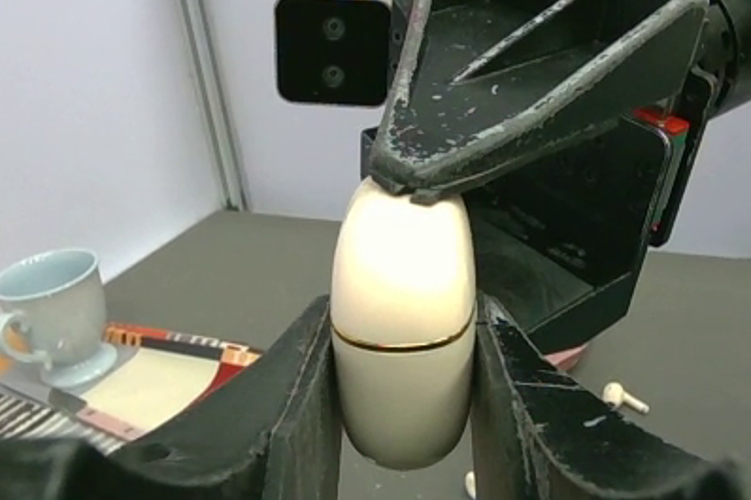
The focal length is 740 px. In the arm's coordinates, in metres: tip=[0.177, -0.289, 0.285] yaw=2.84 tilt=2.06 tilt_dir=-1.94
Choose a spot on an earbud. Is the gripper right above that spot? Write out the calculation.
Earbud: pixel (402, 295)
Where the gripper would land: (406, 314)
Gap right in the image ≈ 0.002 m
Gap up in the image ≈ -0.029 m (measured parallel to the ground, though from here the point appears above the landing spot)
Image right, in the arm's axes = (cos(yaw), sin(yaw)) = (cos(2.84), sin(2.84)) = (-0.955, 0.297)
Image up, in the arm's axes = (-sin(yaw), cos(yaw)) = (-0.297, -0.955)
Move = gap right * image right + gap up * image up = 0.002 * (-0.955, 0.297) + (-0.029) * (-0.297, -0.955) = (0.007, 0.028) m
Target = tip + move = (0.177, -0.289) + (0.007, 0.028) = (0.184, -0.261) m
Distance to move = sqrt(0.007^2 + 0.028^2) = 0.029 m
Lined up (within 0.02 m)? 0.029 >= 0.02, so no
